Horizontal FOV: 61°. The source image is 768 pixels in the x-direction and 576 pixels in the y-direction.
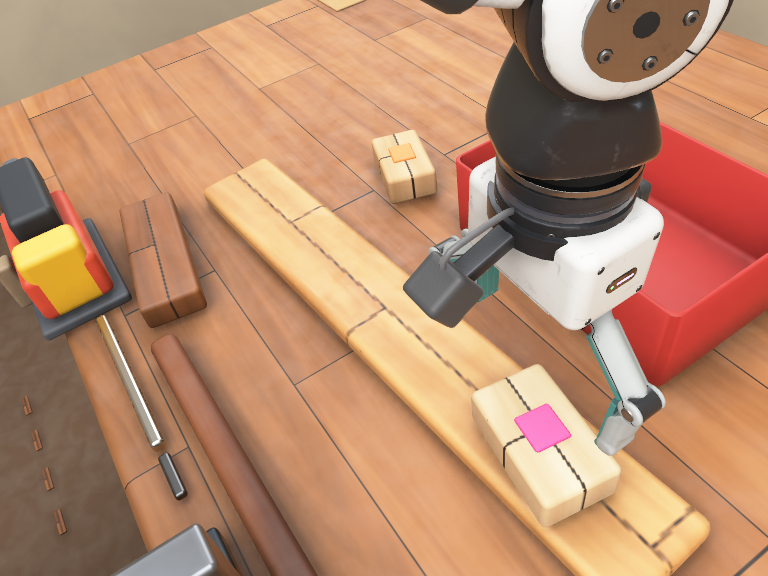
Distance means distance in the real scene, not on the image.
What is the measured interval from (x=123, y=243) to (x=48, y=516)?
0.922 metres

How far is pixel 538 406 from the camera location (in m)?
0.458

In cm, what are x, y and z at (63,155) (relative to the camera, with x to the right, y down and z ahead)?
(-43.7, -18.0, 88.6)

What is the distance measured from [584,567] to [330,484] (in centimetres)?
19.1

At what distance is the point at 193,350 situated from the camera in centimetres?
61.2

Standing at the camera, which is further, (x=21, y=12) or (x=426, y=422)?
(x=21, y=12)

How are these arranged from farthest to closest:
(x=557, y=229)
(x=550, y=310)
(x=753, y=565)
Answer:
1. (x=753, y=565)
2. (x=550, y=310)
3. (x=557, y=229)

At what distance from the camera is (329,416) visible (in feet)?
1.778

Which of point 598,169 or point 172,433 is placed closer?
point 598,169

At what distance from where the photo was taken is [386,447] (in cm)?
51.5

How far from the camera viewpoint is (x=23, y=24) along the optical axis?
6.968 feet

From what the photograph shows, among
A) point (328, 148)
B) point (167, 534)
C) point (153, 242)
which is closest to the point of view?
point (167, 534)

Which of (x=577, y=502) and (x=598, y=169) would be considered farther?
(x=577, y=502)

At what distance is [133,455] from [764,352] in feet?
1.724

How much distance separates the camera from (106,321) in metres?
0.637

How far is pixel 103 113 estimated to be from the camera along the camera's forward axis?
954mm

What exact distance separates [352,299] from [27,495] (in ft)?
3.885

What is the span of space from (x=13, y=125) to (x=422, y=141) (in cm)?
62.1

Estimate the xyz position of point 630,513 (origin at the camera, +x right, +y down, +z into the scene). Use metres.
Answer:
(0.164, 0.150, 0.433)

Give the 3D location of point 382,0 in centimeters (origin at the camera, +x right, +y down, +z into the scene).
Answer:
(-0.3, -48.7, 110.1)

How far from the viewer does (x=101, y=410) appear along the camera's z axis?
57.8cm

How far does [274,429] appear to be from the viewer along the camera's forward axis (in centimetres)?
54.0

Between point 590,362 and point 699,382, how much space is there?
84 mm
